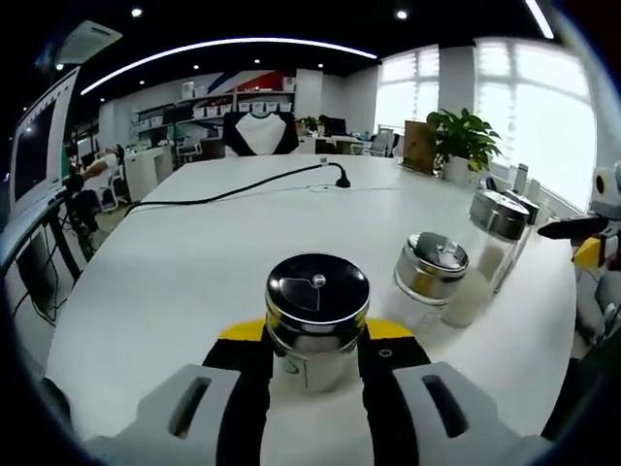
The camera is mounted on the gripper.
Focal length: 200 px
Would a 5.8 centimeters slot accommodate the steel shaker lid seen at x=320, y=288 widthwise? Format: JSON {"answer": true}
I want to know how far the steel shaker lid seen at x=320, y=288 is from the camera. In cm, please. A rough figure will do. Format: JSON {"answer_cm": 8}
